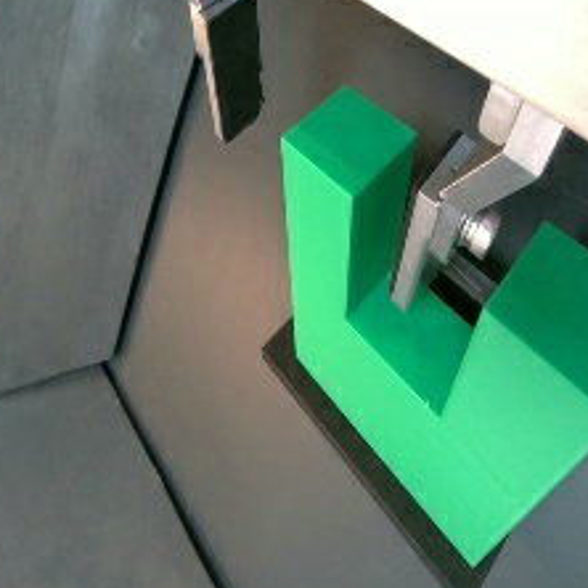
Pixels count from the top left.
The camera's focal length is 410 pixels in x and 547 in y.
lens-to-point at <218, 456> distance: 11.3 inches
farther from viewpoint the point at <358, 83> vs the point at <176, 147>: the point at <176, 147>
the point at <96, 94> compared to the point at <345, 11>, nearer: the point at <345, 11>
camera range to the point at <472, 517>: 5.6 inches
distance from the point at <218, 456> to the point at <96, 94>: 8.2 inches
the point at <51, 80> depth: 11.0 inches
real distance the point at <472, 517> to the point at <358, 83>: 6.3 inches
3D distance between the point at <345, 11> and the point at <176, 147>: 5.8 inches
